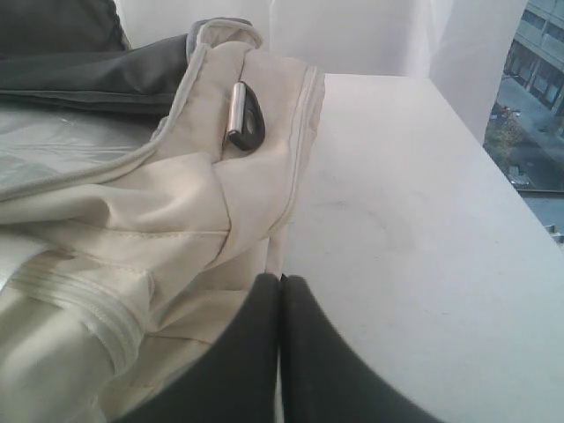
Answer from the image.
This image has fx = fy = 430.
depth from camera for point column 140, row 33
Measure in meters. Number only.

0.785

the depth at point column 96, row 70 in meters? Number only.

0.362

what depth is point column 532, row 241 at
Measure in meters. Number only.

0.401

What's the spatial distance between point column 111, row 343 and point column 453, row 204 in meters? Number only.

0.368

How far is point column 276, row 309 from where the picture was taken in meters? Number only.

0.096

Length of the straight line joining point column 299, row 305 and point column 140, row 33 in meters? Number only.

0.796

